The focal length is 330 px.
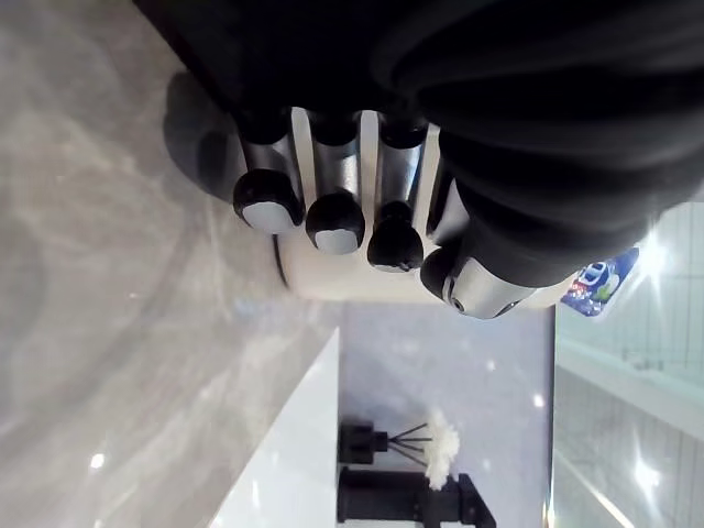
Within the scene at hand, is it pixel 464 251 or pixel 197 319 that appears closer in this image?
pixel 464 251

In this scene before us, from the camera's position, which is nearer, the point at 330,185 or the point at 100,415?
the point at 100,415

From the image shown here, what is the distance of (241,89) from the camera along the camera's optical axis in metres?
0.078

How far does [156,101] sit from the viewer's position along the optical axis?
86 millimetres

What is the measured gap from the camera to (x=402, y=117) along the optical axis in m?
0.087

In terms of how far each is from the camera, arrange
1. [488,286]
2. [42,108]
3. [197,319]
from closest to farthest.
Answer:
[42,108]
[488,286]
[197,319]

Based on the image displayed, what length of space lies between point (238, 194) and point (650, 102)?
8.9cm

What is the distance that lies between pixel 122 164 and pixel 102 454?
65mm

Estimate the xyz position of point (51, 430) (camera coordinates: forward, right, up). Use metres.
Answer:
(0.062, -0.058, -0.029)

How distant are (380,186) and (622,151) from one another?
0.079m

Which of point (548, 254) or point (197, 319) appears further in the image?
point (197, 319)

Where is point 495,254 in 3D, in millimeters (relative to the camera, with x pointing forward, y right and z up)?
(74, 30, 4)

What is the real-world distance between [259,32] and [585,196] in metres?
0.065

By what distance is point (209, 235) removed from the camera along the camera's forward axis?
113 millimetres

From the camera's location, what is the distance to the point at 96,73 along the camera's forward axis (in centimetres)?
6.8

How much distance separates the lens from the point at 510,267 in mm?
75

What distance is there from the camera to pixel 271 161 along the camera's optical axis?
0.315 ft

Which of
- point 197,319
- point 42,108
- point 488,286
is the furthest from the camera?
point 197,319

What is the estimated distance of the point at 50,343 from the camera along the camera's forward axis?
62mm

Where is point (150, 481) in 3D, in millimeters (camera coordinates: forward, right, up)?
(89, -57, -55)

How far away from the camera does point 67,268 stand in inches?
2.54

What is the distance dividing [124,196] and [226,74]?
0.119ft
